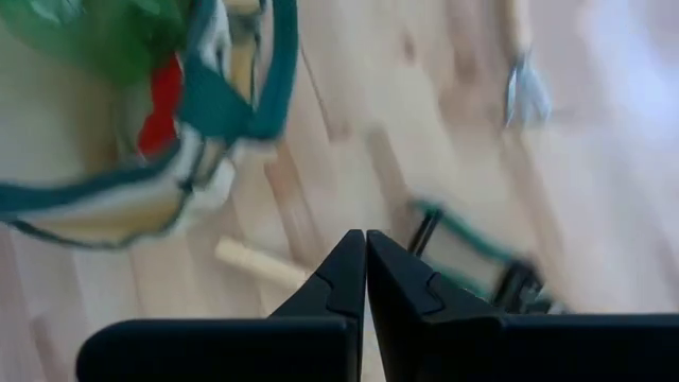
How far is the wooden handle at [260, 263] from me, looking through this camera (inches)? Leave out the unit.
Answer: 10.5
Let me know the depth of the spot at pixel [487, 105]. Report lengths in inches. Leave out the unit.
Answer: 10.8
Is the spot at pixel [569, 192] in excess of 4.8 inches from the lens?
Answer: yes
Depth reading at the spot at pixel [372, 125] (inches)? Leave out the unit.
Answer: 10.8
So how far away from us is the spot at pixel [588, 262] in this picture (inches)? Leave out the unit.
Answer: 10.3
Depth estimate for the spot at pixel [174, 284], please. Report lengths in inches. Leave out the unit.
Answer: 10.5
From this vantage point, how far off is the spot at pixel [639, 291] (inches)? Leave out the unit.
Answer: 10.2
